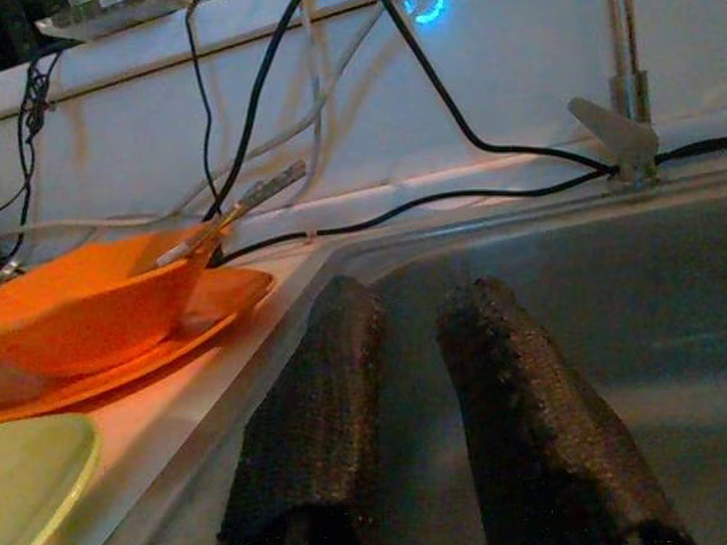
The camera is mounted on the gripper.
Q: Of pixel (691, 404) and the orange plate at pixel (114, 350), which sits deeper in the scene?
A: pixel (691, 404)
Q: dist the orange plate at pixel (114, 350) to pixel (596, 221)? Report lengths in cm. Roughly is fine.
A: 34 cm
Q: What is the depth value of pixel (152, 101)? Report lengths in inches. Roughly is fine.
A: 20 in
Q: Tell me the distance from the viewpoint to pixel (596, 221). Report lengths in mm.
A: 393 mm
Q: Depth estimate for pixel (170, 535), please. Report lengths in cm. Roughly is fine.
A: 18 cm
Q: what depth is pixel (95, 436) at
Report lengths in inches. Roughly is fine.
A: 9 in
